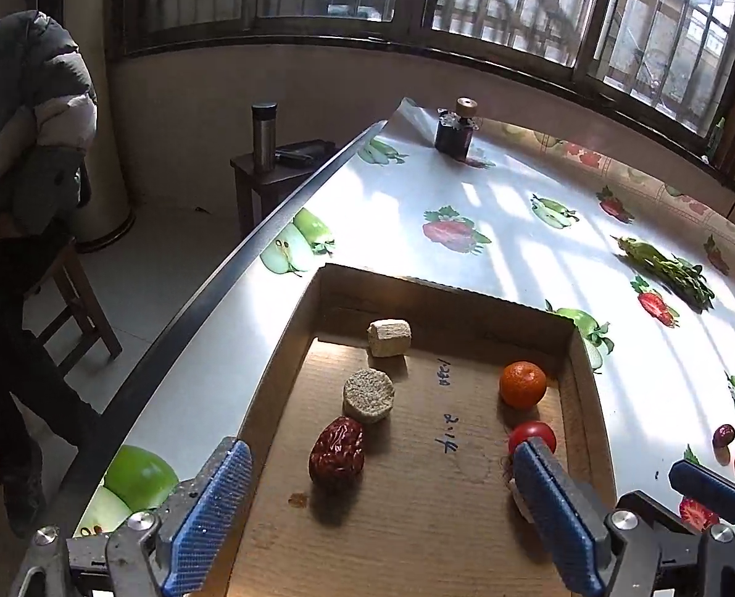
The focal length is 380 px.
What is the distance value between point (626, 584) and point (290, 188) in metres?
1.157

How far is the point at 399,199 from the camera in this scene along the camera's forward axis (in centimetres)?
44.1

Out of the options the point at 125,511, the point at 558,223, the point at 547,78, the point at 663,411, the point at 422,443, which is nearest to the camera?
the point at 125,511

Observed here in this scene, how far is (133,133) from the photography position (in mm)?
1446

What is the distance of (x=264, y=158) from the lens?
1.060 metres

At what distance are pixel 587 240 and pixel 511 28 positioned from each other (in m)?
1.074

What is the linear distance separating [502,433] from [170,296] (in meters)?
1.400

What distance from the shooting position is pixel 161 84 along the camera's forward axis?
1.278 m

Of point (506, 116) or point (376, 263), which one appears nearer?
point (376, 263)

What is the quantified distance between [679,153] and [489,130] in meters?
0.951

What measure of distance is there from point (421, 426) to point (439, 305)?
9.2 cm

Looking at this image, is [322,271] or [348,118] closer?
[322,271]

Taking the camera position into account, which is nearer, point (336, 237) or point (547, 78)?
point (336, 237)

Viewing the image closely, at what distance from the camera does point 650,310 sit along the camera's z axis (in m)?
0.352

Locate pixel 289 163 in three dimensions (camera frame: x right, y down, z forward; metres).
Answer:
(-0.247, -0.429, 1.136)

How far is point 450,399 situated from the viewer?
24.2 centimetres

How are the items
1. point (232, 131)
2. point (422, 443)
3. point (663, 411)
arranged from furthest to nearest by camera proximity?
point (232, 131) > point (663, 411) > point (422, 443)

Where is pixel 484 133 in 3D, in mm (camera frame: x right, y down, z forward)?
(205, -300, 614)

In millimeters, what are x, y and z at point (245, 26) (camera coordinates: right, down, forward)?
(-491, -1102, 1176)

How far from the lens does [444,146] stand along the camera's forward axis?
1.893 feet

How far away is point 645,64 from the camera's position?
88.0 centimetres

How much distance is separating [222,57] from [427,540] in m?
1.588

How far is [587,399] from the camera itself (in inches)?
8.71
